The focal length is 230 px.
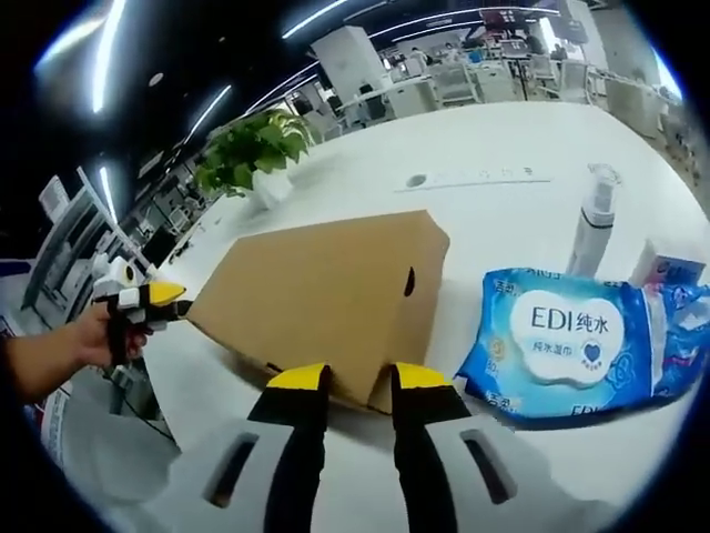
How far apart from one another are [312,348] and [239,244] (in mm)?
225

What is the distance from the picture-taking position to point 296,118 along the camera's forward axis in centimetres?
61.4

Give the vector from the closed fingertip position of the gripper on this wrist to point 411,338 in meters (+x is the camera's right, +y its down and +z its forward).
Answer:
(0.023, -0.008, 0.010)

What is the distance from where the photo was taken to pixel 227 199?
130.8cm

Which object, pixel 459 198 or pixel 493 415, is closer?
pixel 493 415

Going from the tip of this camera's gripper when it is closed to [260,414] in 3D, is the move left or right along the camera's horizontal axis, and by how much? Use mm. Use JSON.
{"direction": "left", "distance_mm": 45}

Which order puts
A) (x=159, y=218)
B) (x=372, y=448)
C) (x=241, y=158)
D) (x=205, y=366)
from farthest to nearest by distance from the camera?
(x=159, y=218)
(x=241, y=158)
(x=205, y=366)
(x=372, y=448)

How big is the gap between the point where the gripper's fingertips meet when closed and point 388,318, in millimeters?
25

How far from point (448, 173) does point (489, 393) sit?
37.5 cm

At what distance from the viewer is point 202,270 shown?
623 millimetres

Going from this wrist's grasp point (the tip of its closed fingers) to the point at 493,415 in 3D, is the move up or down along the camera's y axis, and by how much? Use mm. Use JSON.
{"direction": "down", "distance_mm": 64}

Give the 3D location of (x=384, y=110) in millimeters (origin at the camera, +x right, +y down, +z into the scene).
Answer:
(547, -2952, 3827)

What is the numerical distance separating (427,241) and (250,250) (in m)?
0.210

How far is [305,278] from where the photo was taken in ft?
0.607

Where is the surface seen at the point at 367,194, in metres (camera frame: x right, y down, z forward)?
(0.023, -0.136, 0.456)

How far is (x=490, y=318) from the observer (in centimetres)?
15.4

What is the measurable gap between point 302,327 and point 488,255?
0.210 metres

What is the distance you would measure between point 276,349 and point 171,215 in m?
7.002

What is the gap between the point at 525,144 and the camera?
35.1 cm

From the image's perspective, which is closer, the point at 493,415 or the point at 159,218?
the point at 493,415

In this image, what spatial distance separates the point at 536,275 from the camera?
15.4cm

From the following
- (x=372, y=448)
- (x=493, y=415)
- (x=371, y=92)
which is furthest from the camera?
(x=371, y=92)

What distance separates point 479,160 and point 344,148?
57.7 centimetres

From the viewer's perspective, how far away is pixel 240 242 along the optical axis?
303 mm

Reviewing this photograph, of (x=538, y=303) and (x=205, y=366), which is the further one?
(x=205, y=366)

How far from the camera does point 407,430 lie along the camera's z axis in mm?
62

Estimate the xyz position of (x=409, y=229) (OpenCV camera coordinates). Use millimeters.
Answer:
(40, -25, 169)
